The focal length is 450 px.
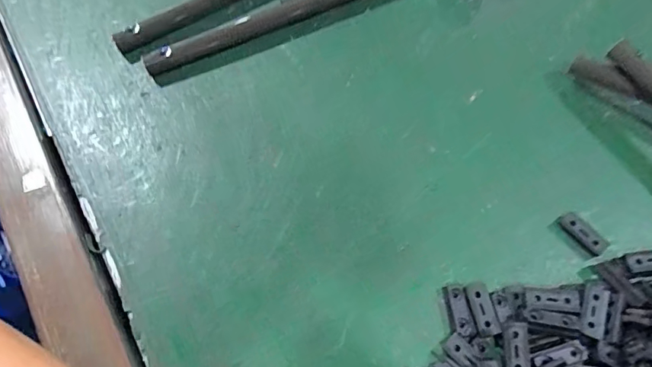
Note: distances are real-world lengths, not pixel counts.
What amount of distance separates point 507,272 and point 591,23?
0.881 feet

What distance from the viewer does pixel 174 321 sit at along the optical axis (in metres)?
0.312

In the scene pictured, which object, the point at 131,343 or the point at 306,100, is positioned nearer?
the point at 131,343

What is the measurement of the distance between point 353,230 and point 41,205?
240mm

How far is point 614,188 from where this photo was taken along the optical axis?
360mm

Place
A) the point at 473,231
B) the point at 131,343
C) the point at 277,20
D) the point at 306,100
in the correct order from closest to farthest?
the point at 131,343 → the point at 473,231 → the point at 306,100 → the point at 277,20

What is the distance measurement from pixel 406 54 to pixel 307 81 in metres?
0.096

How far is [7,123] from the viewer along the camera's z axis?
1.295 ft

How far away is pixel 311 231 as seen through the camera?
33.5 centimetres

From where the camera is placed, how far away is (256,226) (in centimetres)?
34.1

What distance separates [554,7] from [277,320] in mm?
394

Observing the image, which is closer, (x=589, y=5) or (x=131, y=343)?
(x=131, y=343)

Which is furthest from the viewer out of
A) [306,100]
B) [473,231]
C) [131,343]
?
[306,100]

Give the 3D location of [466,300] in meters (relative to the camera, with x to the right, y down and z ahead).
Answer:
(0.097, 0.081, 0.315)

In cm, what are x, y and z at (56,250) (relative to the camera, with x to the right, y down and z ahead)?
(-19.9, 5.0, 33.6)

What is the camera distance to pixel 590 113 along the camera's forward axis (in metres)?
0.388

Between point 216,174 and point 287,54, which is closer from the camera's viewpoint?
point 216,174

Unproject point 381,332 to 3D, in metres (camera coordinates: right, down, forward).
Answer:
(0.038, 0.101, 0.308)

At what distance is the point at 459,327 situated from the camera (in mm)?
307

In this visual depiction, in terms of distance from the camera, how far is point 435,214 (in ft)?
1.124

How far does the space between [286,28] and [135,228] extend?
233 mm

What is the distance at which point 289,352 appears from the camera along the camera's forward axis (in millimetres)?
297

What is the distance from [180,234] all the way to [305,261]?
0.099m
